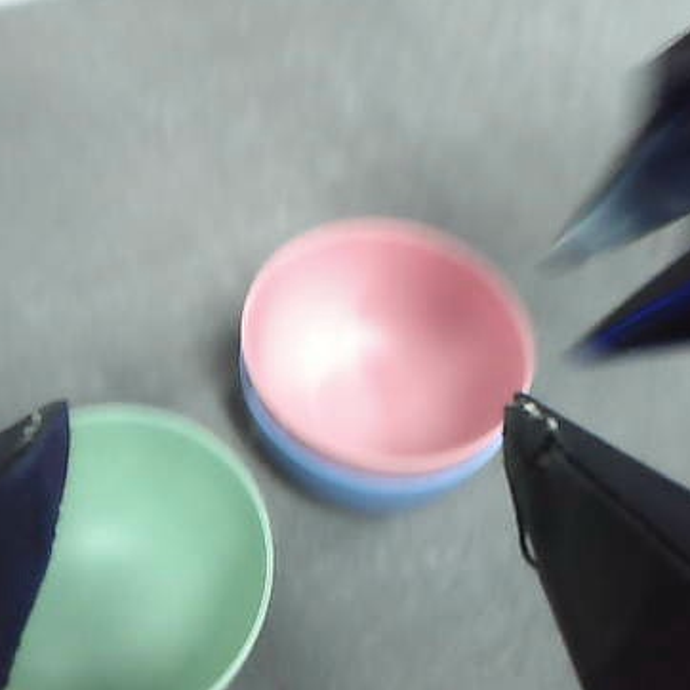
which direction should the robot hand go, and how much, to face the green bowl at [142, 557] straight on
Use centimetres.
left by 7.4, down by 22.4
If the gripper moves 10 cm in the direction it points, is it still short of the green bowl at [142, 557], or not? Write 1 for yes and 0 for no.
1
